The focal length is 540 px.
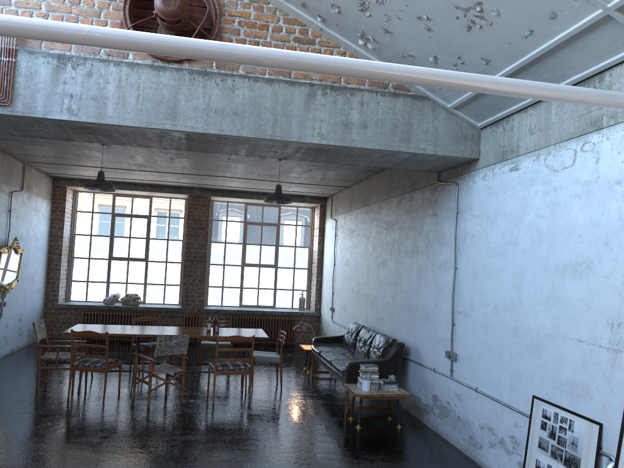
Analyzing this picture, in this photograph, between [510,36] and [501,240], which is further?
[501,240]

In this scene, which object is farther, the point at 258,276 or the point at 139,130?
the point at 258,276

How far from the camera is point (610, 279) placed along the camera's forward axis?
417 cm

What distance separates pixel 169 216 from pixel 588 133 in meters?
11.7

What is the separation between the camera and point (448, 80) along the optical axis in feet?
9.20

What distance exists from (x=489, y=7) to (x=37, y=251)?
11.2m

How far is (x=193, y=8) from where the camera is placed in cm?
610

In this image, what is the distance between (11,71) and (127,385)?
5.25 meters

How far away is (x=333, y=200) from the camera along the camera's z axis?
13610 mm

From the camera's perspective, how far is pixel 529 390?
511cm

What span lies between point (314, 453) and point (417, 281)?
3.03 metres

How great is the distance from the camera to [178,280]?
14447mm

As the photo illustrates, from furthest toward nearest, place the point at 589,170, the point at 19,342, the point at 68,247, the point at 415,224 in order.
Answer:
the point at 68,247 > the point at 19,342 > the point at 415,224 > the point at 589,170

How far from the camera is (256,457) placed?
577 cm

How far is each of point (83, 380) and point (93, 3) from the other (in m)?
5.99

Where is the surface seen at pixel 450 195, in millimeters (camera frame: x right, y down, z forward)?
(1797, -504, 7038)

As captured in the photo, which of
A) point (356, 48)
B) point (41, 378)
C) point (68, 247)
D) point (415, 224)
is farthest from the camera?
point (68, 247)

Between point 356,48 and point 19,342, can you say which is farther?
point 19,342

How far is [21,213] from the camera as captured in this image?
1102 centimetres

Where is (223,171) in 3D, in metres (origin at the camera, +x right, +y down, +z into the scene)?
(-1.80, -1.28, 11.04)

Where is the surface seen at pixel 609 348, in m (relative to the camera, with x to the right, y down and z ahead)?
(2.28, 0.88, 4.13)

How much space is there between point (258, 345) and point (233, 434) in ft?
23.3

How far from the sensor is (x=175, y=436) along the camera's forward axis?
20.8 ft
